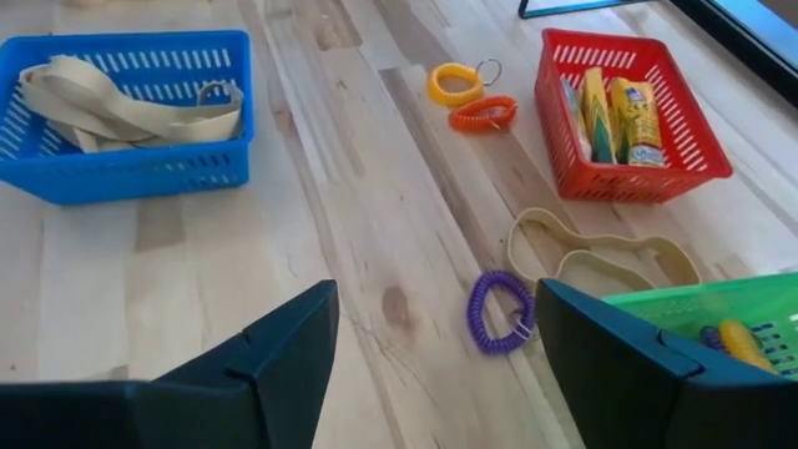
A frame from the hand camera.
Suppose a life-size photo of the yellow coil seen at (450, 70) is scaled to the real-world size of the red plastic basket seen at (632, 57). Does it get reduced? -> No.
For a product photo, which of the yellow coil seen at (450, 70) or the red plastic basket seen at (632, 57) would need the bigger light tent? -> The red plastic basket.
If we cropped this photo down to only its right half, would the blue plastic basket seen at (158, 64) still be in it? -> No.
